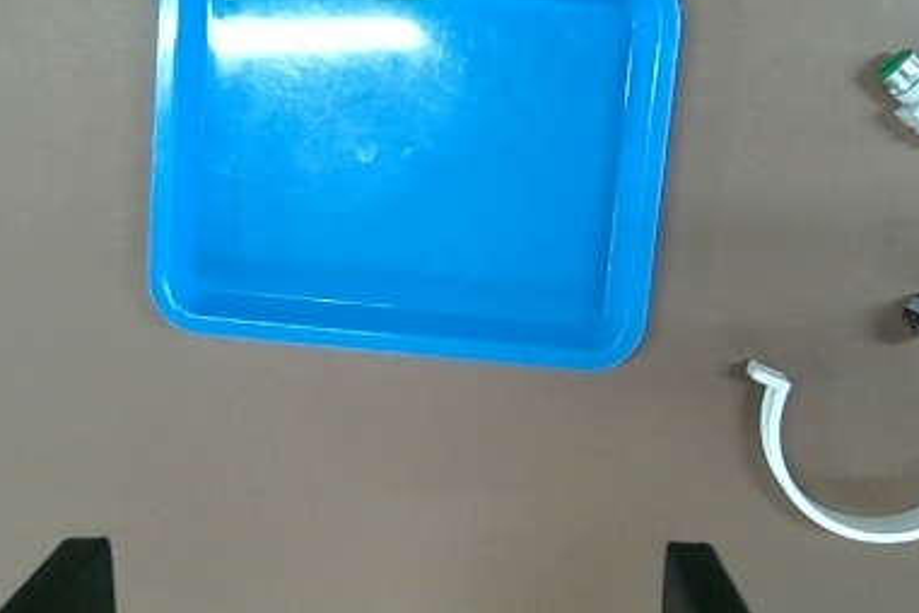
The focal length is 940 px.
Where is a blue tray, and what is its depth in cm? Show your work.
Pixel: (408, 136)
Opposite edges: (155, 129), (663, 170)
Size in the image = sqrt((663 - 155)^2 + (170 - 129)^2) = 510 px
Actual size ≈ 33.3 cm
Distance from the camera = focal length * actual size / size in the image = 940 * 33.3 / 510 = 61.4 cm
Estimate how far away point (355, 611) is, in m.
0.683
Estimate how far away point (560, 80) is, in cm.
62.1
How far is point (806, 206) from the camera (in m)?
0.627
